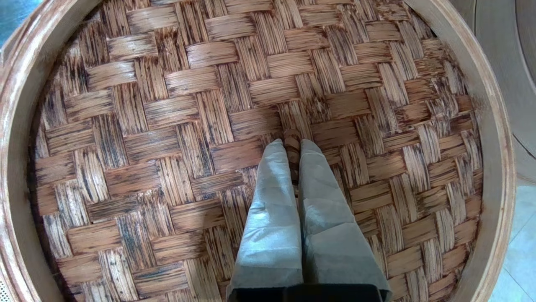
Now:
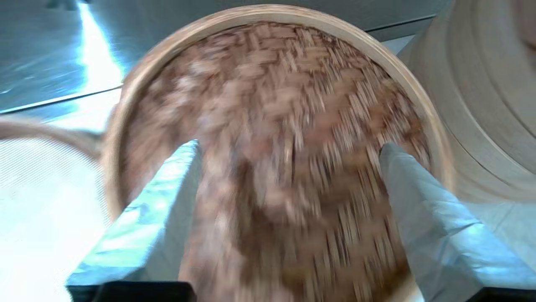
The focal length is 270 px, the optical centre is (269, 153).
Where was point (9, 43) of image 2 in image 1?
out of view
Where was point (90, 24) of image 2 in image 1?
out of view
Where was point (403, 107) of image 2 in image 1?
[451, 81]
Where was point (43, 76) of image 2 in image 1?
out of view
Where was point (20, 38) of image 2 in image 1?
out of view
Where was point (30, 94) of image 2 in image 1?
out of view
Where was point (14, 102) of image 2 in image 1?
out of view
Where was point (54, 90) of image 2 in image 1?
out of view
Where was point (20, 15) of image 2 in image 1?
out of view
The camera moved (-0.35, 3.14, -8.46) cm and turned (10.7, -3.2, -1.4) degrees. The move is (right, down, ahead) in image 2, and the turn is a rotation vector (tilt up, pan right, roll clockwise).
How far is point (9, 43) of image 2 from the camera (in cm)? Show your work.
In image 1: out of view, so can't triangulate
Estimated depth ≈ 35.7 cm
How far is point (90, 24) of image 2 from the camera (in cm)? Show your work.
In image 1: out of view, so can't triangulate
Estimated depth ≈ 37.2 cm
